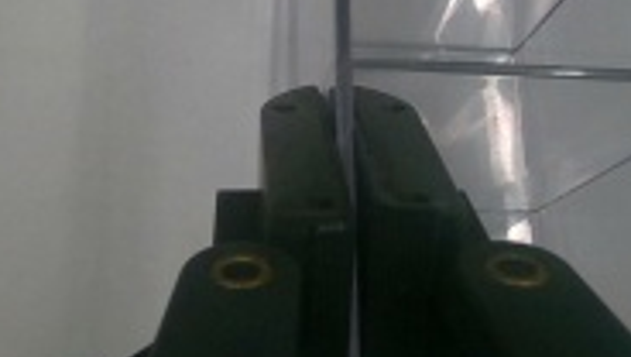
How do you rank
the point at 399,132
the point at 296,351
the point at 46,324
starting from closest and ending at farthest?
the point at 296,351 → the point at 399,132 → the point at 46,324

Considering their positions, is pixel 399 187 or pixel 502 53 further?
pixel 502 53

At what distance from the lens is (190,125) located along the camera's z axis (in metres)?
0.183

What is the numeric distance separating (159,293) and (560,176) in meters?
0.103

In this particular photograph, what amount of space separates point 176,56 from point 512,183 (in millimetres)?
90

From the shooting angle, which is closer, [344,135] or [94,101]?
[344,135]

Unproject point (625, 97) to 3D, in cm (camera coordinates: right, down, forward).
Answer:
(8.1, -2.2, 20.1)

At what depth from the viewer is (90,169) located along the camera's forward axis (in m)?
0.177

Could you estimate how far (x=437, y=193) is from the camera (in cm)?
8.0

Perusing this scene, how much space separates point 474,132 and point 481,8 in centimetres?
3.5

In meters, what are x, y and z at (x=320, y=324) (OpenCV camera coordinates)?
(0.000, 0.015, 0.077)

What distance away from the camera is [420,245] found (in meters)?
0.078

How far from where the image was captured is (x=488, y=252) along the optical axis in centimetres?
7.7

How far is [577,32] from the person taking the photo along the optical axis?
0.204m

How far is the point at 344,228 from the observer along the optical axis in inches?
3.04

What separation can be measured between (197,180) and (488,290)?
11.7 cm

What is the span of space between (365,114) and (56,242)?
0.338 feet

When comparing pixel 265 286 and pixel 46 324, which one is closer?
pixel 265 286

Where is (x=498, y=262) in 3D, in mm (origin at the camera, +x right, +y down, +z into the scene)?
(18, 8, 75)

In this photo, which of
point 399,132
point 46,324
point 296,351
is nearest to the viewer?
point 296,351

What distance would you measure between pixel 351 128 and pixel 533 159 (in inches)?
4.41

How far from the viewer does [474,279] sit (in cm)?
7.3

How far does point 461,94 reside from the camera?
19.5cm
